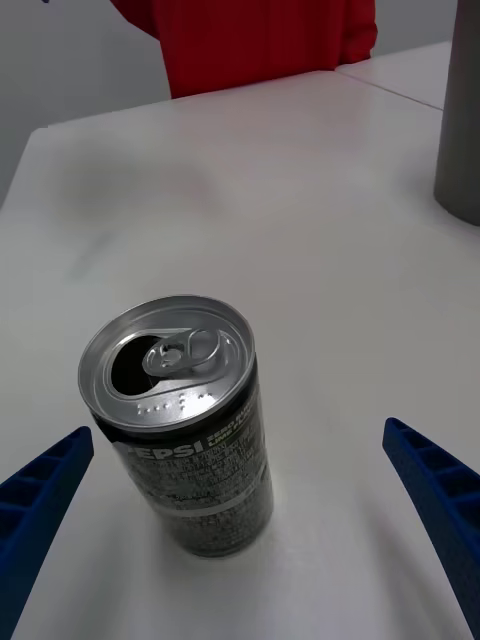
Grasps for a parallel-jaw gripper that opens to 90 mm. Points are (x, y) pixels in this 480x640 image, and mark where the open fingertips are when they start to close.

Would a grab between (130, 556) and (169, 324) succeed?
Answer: Yes

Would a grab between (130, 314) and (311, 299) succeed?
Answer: No

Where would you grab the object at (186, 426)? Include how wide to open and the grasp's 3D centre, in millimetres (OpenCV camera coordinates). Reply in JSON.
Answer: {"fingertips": [[71, 449], [285, 377]], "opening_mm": 74, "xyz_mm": [-18, 30, 132]}

